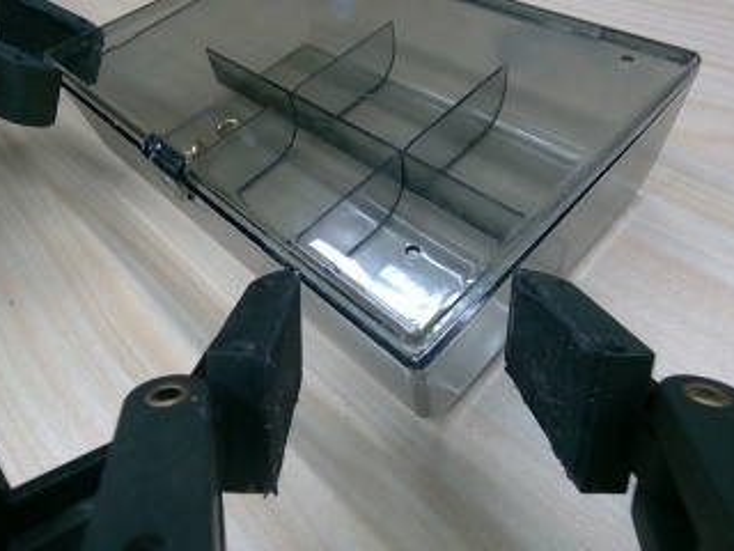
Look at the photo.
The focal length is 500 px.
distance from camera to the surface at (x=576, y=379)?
about 7.3 cm
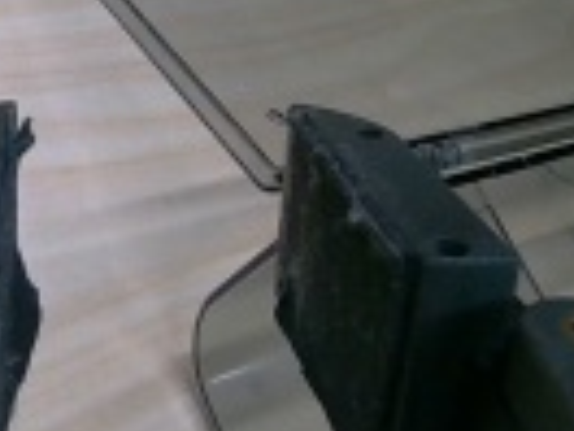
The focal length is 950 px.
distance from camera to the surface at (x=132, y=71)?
about 19.4 cm
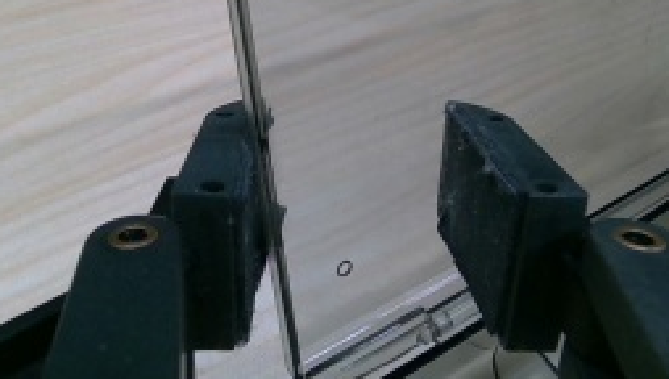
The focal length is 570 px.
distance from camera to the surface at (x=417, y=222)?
about 11.1 cm
